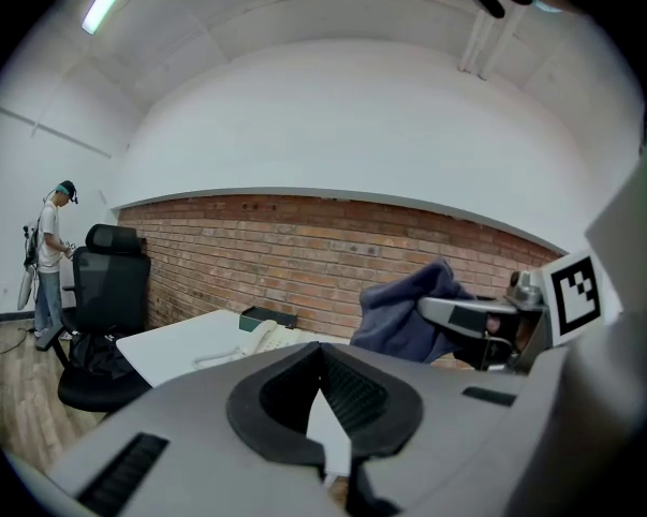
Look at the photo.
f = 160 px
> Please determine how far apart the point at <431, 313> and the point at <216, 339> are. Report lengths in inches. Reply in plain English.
The distance from the point at <431, 313> to the point at <216, 339> is 28.1 inches.
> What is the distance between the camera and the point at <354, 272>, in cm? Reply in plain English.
Looking through the camera, the point at <354, 272> is about 76.9 centimetres away.
